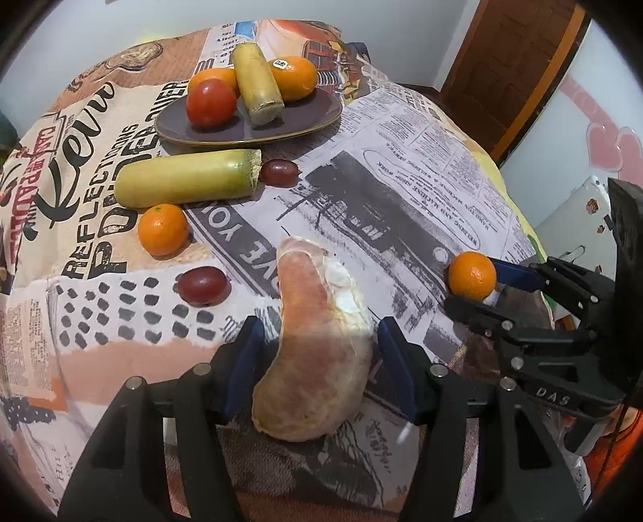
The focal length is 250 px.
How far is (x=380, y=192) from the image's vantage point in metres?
0.19

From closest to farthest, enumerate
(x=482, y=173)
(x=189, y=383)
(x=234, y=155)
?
(x=189, y=383), (x=234, y=155), (x=482, y=173)

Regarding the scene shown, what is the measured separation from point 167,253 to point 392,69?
1.97 metres

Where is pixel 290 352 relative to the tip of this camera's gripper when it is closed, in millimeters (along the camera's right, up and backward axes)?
(-14, -8, 24)

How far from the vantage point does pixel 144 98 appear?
0.744 feet

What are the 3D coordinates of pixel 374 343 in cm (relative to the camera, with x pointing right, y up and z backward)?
(2.5, -4.0, -11.1)

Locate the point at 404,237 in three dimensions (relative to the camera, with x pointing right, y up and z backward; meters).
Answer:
(0.060, 0.016, -0.173)

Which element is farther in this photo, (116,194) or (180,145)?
(180,145)

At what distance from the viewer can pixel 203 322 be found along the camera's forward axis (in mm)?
118

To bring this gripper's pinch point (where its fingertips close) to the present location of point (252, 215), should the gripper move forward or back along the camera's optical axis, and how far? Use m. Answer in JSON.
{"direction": "forward", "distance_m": 0.028}

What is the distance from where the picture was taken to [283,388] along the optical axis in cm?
9.6

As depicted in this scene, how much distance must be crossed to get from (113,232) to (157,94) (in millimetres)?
253

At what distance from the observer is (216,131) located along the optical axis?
192mm

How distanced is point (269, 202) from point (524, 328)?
179mm

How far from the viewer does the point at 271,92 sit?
17.7 centimetres

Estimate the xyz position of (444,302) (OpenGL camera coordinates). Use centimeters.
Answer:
(8.1, -2.9, -14.8)

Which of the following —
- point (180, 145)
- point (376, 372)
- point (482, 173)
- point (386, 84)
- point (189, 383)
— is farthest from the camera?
point (386, 84)

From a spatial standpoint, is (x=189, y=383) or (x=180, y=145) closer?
(x=189, y=383)

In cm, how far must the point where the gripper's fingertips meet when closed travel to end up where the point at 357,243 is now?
5.8

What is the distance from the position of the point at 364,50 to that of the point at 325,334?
4.920 ft

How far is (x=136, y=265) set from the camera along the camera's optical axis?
12.6cm

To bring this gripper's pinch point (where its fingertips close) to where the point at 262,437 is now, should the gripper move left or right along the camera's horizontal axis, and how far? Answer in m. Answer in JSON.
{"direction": "left", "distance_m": 0.026}

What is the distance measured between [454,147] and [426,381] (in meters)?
0.29

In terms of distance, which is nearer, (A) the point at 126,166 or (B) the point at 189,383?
(B) the point at 189,383

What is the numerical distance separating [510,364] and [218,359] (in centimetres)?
12.6

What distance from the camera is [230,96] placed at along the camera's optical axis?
0.578 ft

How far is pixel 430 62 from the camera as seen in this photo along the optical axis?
1.38 meters
